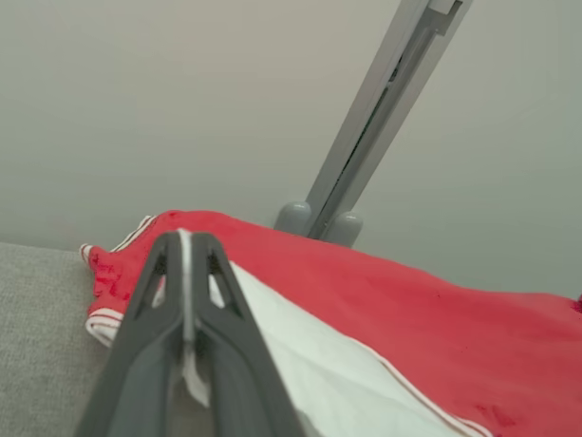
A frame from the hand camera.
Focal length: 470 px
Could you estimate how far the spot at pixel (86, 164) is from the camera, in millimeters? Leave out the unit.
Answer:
420
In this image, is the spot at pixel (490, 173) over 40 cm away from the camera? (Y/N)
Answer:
Y
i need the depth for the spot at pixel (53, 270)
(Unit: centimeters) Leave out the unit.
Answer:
20.7
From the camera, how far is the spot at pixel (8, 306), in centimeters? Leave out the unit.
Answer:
17.8
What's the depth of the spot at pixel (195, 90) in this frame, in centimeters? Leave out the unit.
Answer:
40.1
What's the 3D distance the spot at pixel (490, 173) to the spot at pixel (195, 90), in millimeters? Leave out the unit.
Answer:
333
